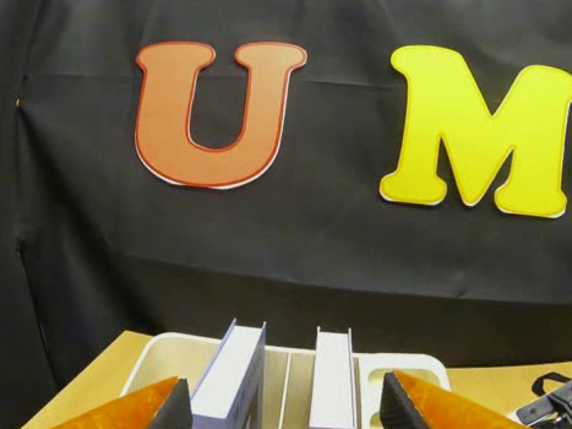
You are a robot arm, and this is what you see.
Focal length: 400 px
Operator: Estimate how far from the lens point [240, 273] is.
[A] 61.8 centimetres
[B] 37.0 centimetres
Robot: A
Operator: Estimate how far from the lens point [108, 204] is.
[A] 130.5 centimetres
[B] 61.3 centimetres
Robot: B
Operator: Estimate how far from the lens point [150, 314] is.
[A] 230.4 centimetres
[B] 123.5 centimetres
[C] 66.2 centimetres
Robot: C
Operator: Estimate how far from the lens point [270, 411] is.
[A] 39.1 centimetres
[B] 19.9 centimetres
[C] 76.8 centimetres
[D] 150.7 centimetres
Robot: A
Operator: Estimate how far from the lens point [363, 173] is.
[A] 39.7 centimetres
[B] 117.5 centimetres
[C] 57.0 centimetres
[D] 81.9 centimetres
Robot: C
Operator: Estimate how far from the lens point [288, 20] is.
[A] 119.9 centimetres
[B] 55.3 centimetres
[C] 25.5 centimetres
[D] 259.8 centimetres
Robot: B
